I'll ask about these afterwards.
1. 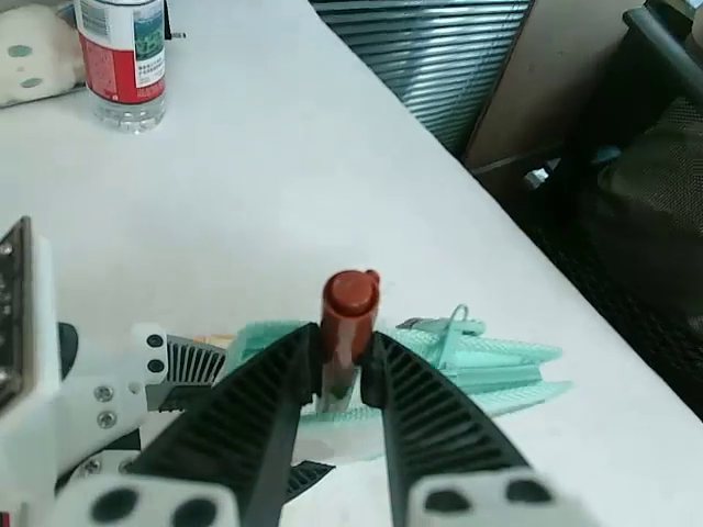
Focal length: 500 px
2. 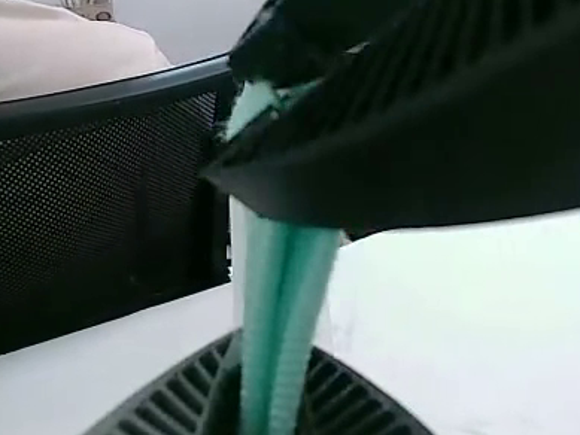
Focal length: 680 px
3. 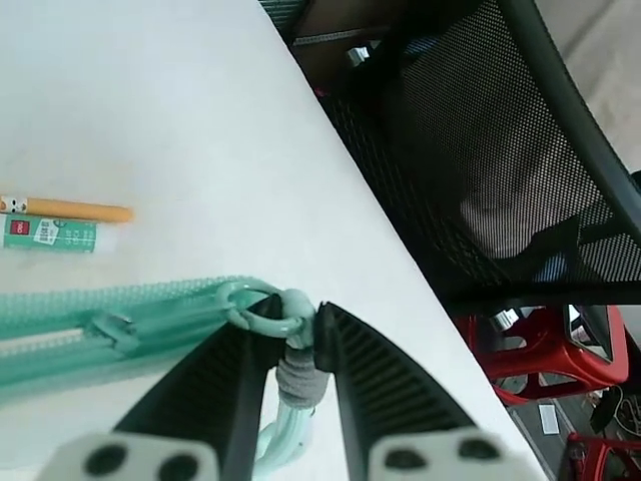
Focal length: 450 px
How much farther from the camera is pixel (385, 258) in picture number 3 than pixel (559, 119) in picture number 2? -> 42 centimeters.
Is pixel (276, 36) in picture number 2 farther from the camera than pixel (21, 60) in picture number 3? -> No.
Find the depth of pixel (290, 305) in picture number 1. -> 40 centimeters.
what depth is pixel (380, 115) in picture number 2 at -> 7 centimeters.
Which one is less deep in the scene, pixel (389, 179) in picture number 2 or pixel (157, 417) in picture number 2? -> Pixel (389, 179) in picture number 2.
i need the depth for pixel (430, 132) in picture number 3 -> 52 centimeters.
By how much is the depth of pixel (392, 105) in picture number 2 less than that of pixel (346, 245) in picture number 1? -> 39 centimeters.
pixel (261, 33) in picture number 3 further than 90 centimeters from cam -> No.
